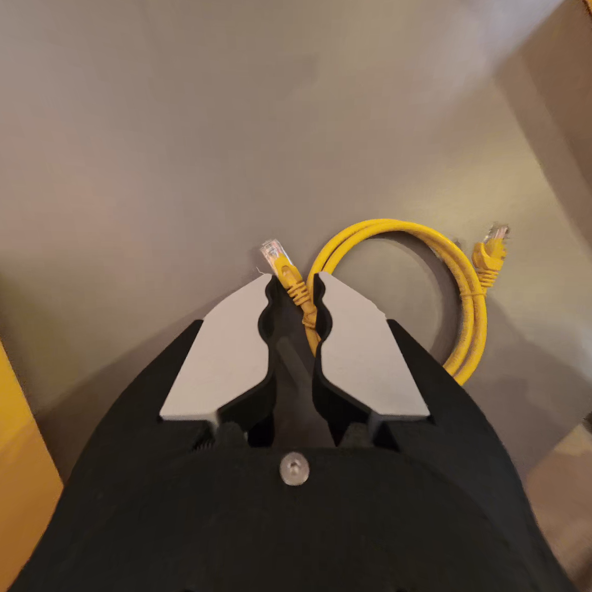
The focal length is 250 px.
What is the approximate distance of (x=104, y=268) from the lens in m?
0.128

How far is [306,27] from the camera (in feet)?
0.513

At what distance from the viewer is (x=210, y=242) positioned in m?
0.140

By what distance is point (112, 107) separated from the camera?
13.1 centimetres

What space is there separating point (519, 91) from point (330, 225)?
0.632 ft

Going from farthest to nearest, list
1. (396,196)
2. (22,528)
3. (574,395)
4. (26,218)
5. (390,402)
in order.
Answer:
(574,395), (396,196), (26,218), (22,528), (390,402)

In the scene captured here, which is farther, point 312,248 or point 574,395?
point 574,395

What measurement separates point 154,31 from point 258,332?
178 millimetres

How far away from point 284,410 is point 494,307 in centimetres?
16.4

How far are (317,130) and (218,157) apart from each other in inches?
2.53

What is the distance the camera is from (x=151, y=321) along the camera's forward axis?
5.20 inches

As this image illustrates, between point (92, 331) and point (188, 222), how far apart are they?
0.074 m

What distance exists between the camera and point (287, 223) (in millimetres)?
150

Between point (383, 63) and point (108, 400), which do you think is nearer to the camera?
point (108, 400)

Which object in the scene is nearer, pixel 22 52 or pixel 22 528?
pixel 22 528

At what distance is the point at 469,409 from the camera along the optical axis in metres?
0.064

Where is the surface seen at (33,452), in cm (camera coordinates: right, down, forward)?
(-11.6, 6.9, 11.0)

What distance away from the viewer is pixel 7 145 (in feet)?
0.396

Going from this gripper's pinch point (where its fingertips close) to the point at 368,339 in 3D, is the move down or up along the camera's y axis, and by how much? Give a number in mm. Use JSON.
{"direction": "down", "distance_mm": 25}

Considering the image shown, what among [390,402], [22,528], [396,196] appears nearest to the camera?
[390,402]

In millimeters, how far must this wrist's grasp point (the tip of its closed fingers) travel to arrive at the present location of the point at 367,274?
49

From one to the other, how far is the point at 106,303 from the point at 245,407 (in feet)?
0.350

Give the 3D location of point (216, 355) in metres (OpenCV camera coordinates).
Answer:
(-0.025, 0.019, 0.078)

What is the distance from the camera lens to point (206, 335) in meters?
0.086

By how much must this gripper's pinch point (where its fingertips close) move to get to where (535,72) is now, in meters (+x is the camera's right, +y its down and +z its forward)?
(0.189, -0.166, 0.053)

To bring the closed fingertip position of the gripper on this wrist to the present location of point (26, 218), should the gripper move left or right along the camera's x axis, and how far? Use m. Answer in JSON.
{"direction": "left", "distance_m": 0.132}

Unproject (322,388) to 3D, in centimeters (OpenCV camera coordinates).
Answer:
(0.7, 2.6, 7.0)
